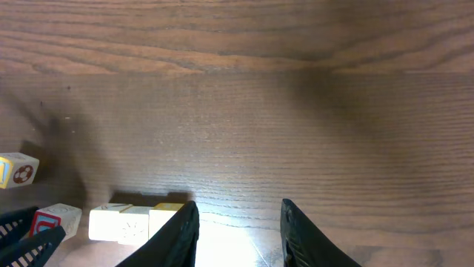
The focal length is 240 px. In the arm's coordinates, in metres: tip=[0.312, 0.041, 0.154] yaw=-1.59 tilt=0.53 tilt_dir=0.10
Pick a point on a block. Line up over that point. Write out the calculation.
Block: pixel (18, 164)
Where the gripper would land: (245, 179)
Error right in the image ≈ -0.240 m
Error up in the image ≈ 0.014 m
Image right, in the arm's axes = (cos(yaw), sin(yaw)) = (cos(-1.59), sin(-1.59)) = (-0.019, -1.000)
Image up, in the arm's axes = (-sin(yaw), cos(yaw)) = (1.000, -0.019)
Move = error right × image right + error up × image up = -0.240 × (-0.019, -1.000) + 0.014 × (1.000, -0.019) = (0.019, 0.240) m
Goal = tip + move = (0.312, 0.041) + (0.019, 0.240) = (0.331, 0.281) m
Length of the move = √(0.019² + 0.240²) = 0.241 m
Already lined up (within 0.02 m)? 0.241 ≥ 0.02, so no
